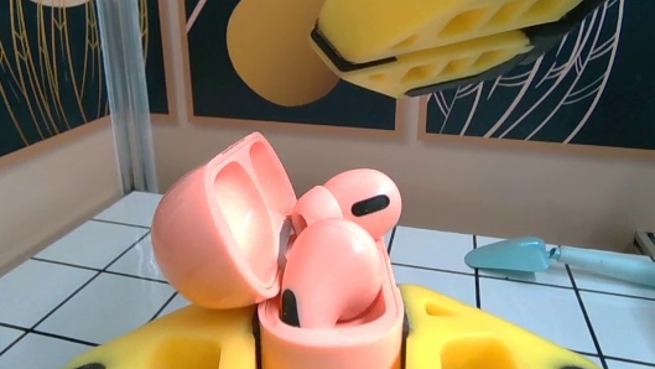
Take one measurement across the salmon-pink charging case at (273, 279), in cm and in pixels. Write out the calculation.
Real size ≈ 3.3 cm
Edge pixels: (167, 279), (393, 279)
Size in the image = 393 − 167 = 226 px
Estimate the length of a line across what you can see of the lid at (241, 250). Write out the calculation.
Real size ≈ 2.0 cm
Edge pixels: (192, 171), (271, 297)
Size in the image = √((271 − 192)² + (297 − 171)²) = 149 px
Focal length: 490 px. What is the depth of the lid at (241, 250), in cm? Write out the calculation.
Depth = focal length × real size ÷ size in the image = 490 × 2.0 ÷ 149 = 6.6 cm
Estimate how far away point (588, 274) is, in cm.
53.3
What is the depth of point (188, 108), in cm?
74.9
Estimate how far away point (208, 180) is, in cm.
6.7
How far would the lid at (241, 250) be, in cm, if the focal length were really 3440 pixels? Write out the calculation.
Depth = focal length × real size ÷ size in the image = 3440 × 2.0 ÷ 149 = 46.2 cm
